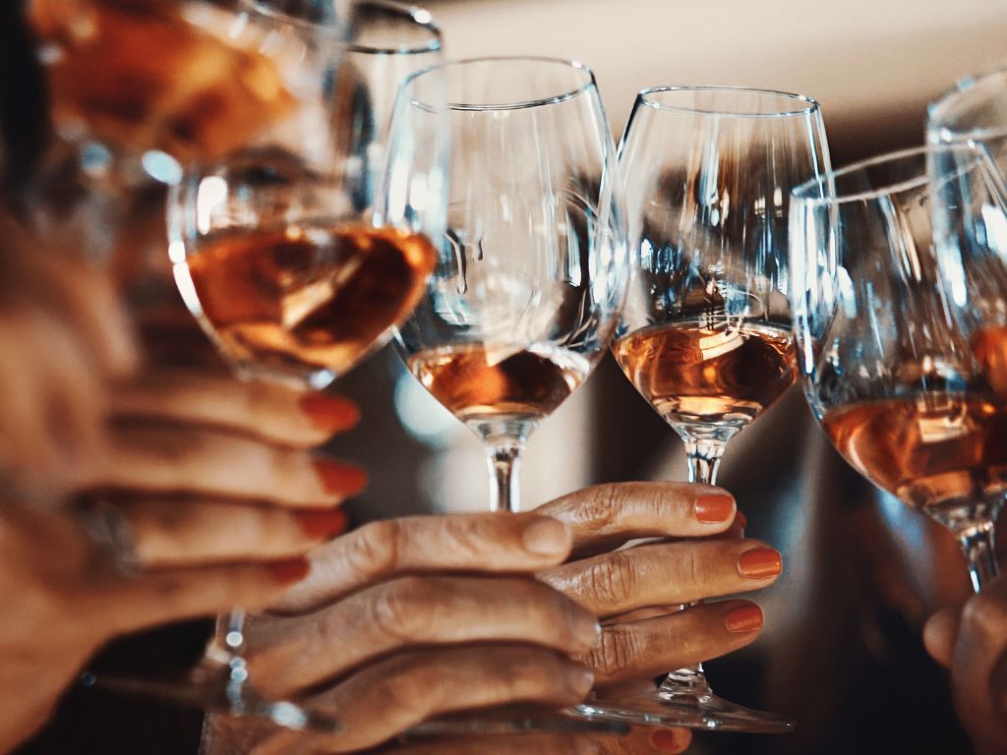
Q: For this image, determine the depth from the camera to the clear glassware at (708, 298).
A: 548 millimetres
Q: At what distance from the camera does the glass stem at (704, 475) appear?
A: 594 millimetres
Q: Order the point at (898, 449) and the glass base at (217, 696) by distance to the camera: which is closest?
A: the glass base at (217, 696)
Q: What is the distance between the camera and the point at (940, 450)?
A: 461 millimetres
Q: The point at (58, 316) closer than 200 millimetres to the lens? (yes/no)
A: no
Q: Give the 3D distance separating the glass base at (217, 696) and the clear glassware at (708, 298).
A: 228 millimetres
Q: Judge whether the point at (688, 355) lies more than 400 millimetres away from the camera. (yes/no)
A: yes
